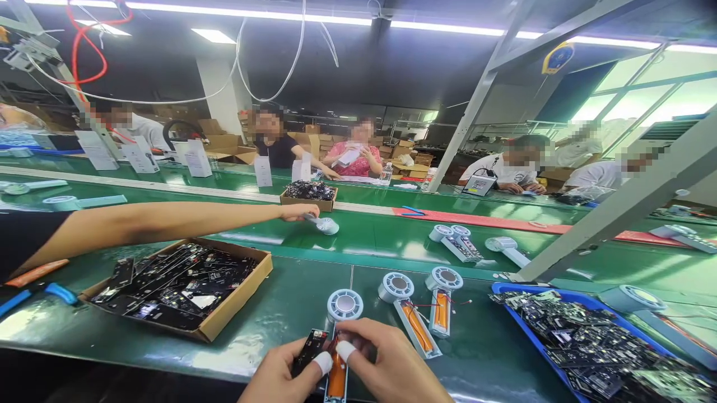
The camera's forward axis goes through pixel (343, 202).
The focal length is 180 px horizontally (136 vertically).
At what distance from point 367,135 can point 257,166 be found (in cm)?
83.4

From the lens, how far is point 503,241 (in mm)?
559

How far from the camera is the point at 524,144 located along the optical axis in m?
1.195

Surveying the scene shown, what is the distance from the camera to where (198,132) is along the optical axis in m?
1.310

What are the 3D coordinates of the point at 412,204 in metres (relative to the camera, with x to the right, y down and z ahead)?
(0.475, 0.019, 1.208)

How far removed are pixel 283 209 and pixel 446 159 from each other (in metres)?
0.894

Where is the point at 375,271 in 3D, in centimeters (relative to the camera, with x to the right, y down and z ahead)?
(7.9, 22.5, 43.1)

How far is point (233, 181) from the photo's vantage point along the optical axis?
1.223m

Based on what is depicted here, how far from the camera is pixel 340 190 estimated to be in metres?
1.242

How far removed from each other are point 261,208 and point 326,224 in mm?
199

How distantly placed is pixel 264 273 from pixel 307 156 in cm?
69.9

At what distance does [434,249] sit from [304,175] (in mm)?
678

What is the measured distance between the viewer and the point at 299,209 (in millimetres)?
504

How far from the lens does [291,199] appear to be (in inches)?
26.15

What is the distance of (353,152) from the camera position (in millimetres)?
1035

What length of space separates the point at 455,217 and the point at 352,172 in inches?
32.02

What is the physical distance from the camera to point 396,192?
115.8cm

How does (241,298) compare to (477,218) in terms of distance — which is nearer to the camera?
(241,298)

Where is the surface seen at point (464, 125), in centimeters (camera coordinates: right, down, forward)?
(56.4, -47.8, 82.2)
